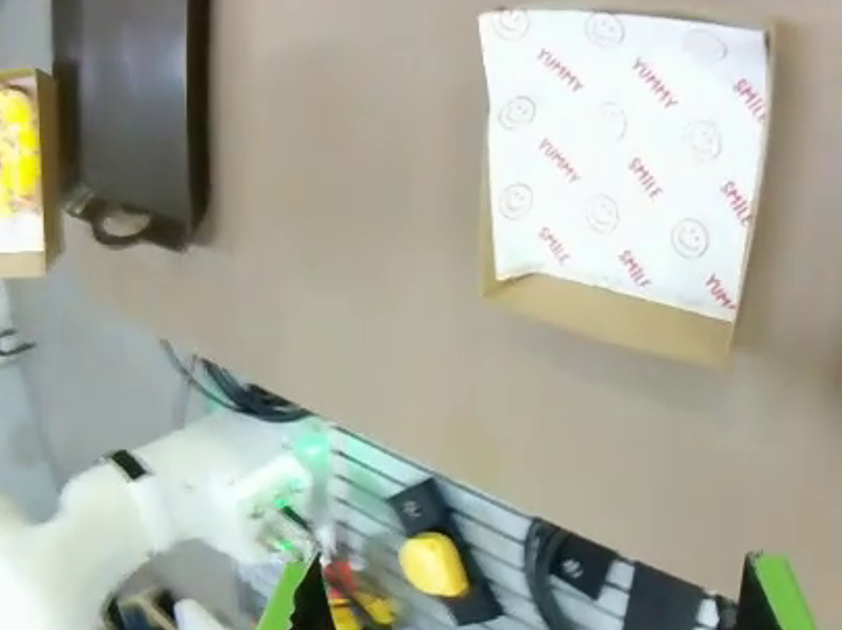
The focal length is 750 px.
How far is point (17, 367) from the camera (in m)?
3.410
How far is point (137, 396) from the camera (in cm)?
261.7
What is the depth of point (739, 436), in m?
0.344
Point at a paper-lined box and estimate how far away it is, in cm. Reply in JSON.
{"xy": [625, 144], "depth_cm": 32.8}
